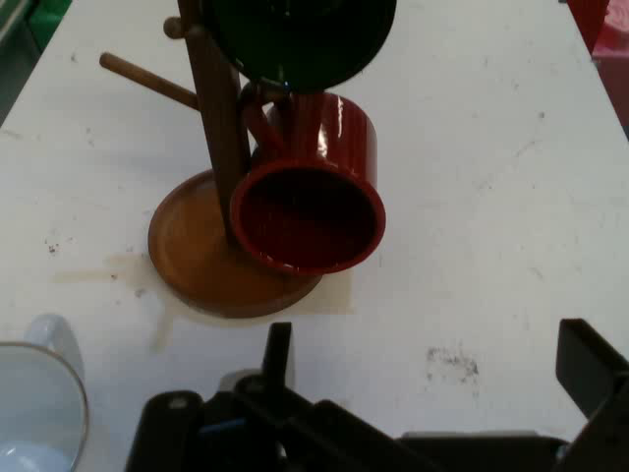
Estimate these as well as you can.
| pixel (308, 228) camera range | 0.438m. |
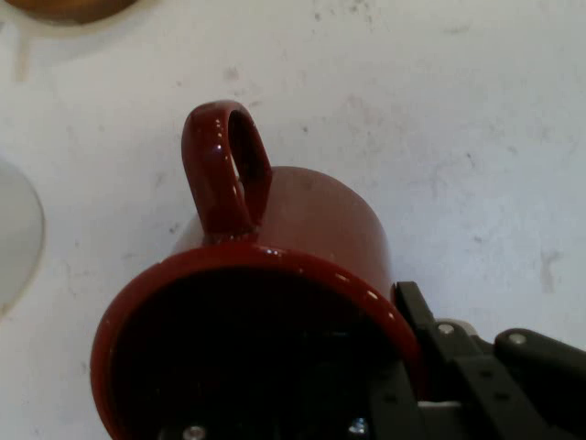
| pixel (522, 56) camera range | 0.298m. |
